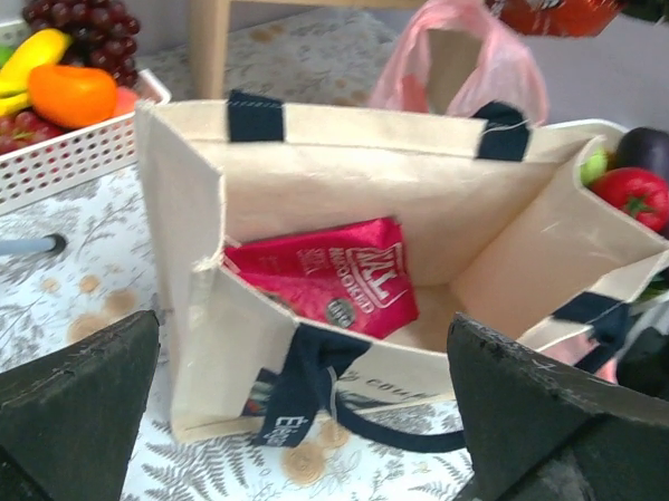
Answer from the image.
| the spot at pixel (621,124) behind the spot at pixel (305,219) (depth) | 347 mm. |
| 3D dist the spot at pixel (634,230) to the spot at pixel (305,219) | 239 mm. |
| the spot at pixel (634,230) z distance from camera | 329 mm. |
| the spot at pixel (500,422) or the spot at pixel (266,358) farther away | The spot at pixel (266,358). |
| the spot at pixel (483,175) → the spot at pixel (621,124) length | 510 mm. |
